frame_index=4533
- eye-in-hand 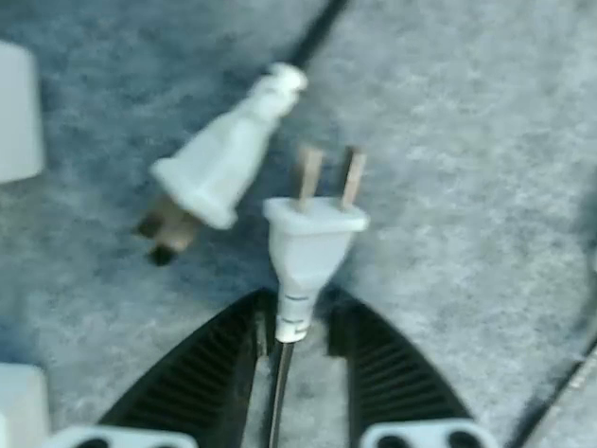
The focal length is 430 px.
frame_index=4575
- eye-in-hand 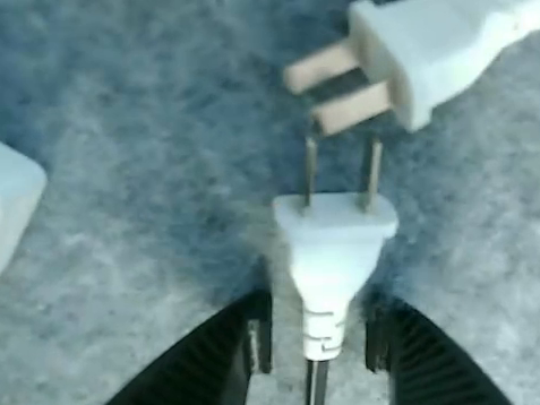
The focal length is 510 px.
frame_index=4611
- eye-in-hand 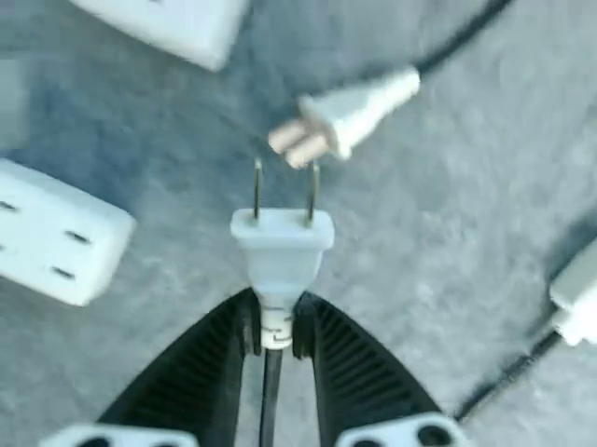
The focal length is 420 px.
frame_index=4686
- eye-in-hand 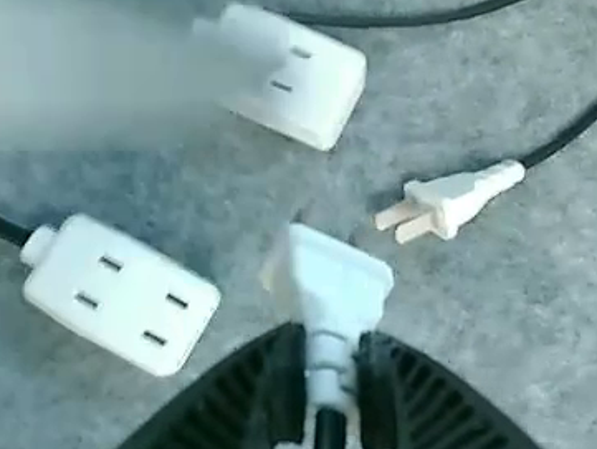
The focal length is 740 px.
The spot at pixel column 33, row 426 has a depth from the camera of 23.0cm.
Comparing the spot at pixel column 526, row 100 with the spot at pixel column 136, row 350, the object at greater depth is the spot at pixel column 526, row 100.
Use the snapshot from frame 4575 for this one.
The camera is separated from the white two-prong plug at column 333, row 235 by 9.8cm.
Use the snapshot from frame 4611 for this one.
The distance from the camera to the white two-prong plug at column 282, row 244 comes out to 11.3cm.
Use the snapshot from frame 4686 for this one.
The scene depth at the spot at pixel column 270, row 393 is 11.5cm.
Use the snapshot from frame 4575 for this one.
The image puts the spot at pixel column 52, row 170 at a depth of 10.4cm.
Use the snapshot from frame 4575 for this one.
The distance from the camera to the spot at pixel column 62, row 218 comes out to 10.8cm.
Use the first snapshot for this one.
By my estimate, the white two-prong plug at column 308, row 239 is 10.5cm from the camera.
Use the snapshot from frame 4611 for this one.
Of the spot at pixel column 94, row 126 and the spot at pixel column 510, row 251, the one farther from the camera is the spot at pixel column 510, row 251.
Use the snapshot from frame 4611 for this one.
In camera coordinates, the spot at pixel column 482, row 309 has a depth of 16.3cm.
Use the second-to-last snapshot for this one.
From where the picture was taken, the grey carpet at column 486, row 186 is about 15.6cm away.
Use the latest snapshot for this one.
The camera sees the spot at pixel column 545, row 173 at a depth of 25.1cm.
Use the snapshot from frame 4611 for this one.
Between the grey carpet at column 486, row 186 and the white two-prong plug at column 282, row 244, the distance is 8.7cm.
